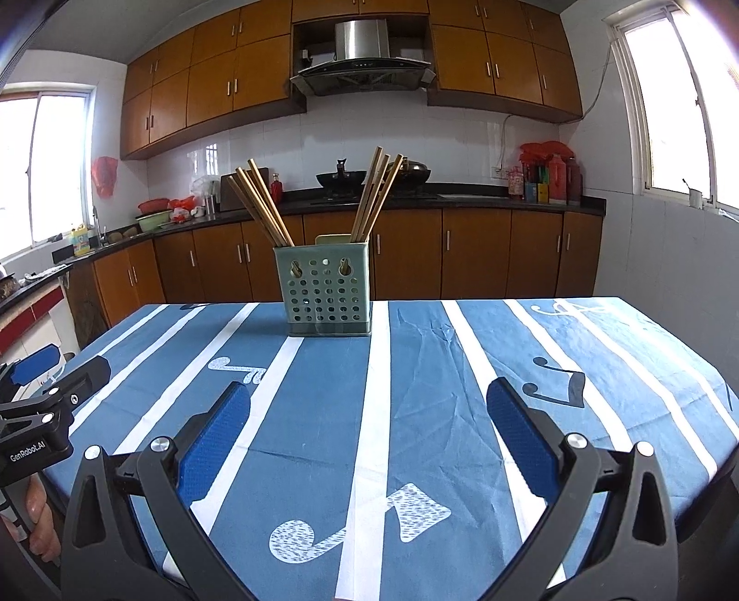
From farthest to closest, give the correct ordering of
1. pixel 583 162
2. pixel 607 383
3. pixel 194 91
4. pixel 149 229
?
pixel 149 229, pixel 583 162, pixel 194 91, pixel 607 383

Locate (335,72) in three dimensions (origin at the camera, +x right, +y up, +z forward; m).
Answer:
(-0.199, 1.332, 1.269)

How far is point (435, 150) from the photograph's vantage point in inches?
71.10

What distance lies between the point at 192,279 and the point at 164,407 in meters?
1.666

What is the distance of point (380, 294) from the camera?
1.628 meters

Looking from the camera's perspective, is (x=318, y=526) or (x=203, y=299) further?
(x=203, y=299)

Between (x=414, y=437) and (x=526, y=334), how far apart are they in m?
0.274

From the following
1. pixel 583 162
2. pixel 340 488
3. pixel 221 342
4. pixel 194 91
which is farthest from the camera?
pixel 583 162

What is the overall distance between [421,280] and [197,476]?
5.145 ft

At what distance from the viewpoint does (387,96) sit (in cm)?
167.0

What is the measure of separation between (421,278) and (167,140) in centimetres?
216.2

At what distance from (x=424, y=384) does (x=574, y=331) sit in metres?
0.304

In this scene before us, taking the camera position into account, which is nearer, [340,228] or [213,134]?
[340,228]

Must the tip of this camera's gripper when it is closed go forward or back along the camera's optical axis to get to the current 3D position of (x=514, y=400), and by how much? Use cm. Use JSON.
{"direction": "back", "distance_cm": 4.2}

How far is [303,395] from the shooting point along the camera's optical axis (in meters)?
0.305

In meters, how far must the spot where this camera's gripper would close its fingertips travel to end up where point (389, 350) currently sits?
0.263

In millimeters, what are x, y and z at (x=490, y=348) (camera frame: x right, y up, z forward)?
(172, -68, 374)

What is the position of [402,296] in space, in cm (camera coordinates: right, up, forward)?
(19.4, 2.4, 162.7)

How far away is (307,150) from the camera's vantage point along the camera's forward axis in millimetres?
1840

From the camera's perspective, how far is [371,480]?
0.201 meters

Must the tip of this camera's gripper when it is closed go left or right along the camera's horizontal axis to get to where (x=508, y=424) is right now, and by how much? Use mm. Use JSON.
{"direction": "right", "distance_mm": 50}

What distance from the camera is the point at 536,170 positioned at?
1.668m

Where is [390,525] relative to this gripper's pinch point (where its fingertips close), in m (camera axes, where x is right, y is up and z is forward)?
(0.015, -0.128, 0.031)

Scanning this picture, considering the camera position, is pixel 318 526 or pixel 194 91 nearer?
pixel 318 526

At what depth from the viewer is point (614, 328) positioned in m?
0.387

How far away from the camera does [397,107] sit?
66.94 inches

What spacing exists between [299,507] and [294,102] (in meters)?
1.992
